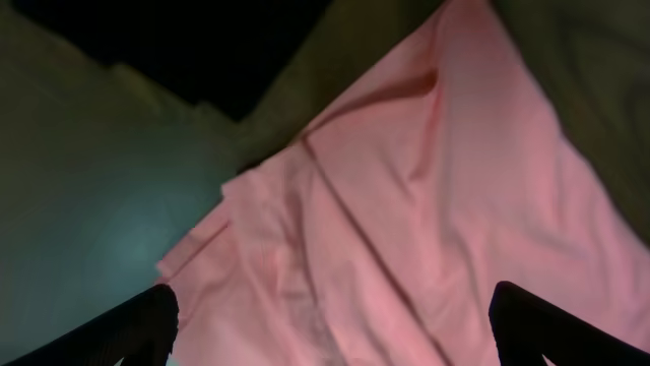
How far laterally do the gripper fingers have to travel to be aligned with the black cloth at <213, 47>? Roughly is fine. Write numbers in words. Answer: eight centimetres to the left
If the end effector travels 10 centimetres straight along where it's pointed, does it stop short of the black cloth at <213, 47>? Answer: yes
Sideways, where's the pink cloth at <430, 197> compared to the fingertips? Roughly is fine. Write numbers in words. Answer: eight centimetres to the right
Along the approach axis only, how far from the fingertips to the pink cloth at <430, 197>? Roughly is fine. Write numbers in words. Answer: sixteen centimetres
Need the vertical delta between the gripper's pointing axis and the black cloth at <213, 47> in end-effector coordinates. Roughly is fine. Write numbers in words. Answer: six centimetres up
